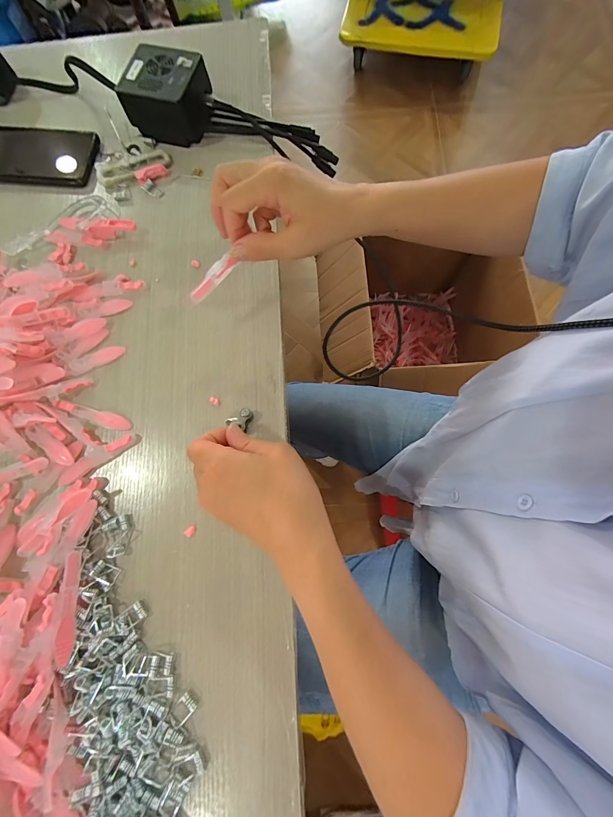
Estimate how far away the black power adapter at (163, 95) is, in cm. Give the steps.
Edges: (160, 46), (160, 143)
Actual size ≈ 11.0 cm
Apparent size = 143 - 46 = 97 px
Focal length ≈ 320 px
Depth = focal length · actual size / apparent size = 320 · 11.0 / 97 = 36.3 cm
